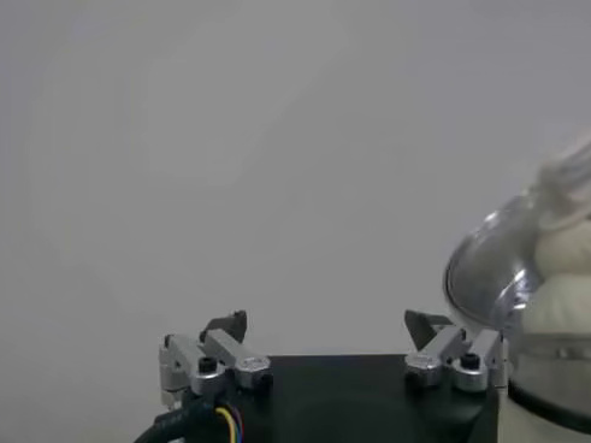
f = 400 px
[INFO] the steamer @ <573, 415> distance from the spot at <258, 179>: 43cm
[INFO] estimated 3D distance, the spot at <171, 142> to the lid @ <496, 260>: 43cm
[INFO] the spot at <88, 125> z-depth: 54cm
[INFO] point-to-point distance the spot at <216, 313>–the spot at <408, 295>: 28cm
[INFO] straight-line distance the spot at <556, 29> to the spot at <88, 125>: 68cm
